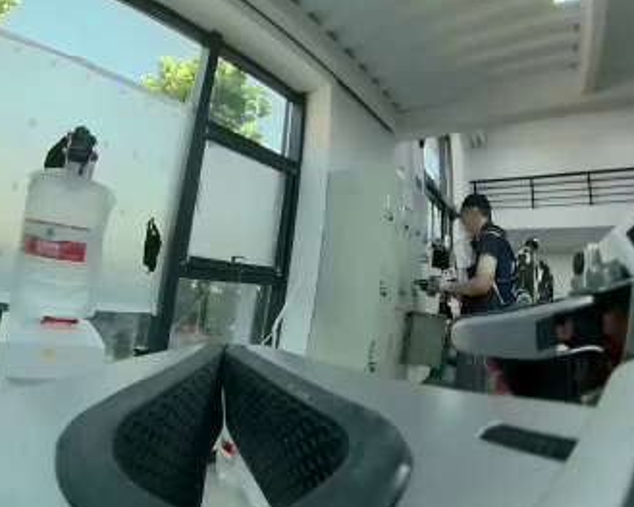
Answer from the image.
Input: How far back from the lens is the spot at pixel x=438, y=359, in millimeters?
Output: It's about 2358 millimeters away.
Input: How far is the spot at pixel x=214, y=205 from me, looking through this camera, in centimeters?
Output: 163.1 centimeters, roughly.
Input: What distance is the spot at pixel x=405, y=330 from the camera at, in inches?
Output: Its depth is about 91.3 inches.
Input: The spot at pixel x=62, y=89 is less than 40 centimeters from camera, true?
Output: no
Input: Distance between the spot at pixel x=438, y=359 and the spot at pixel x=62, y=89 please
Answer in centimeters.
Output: approx 304.0 centimeters
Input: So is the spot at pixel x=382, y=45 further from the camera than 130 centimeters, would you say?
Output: yes
